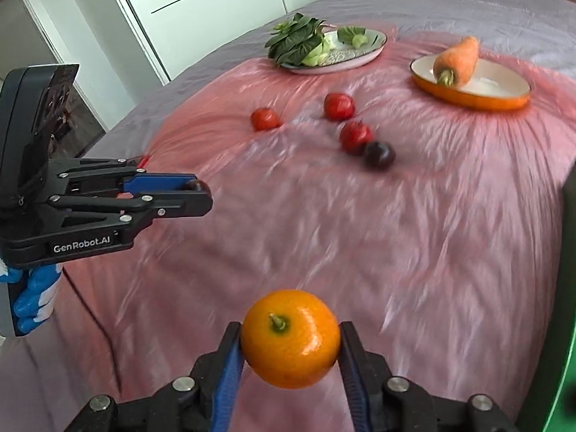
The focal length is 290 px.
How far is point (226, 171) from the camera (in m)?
0.283
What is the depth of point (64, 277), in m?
0.289
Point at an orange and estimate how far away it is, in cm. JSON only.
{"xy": [289, 332], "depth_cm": 9.7}
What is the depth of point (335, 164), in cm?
25.0
